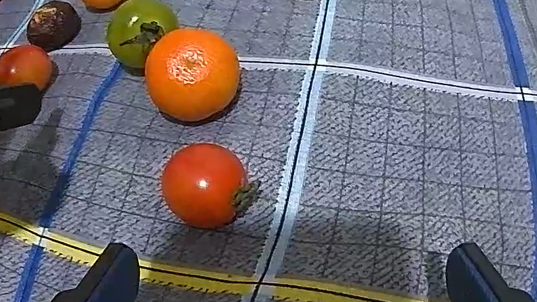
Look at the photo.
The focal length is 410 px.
Operator: Taking x as the pixel column, increasing rightward, which object would argmin over x return: the red-orange tomato at 207,191 or the dark brown fruit at 52,28?
Robot: The dark brown fruit.
Operator: If the red-orange tomato at 207,191 and the dark brown fruit at 52,28 traded places in a tray, with the dark brown fruit at 52,28 moving to where the red-orange tomato at 207,191 is, which way in the image would the dark brown fruit at 52,28 move, left or right?
Robot: Right.
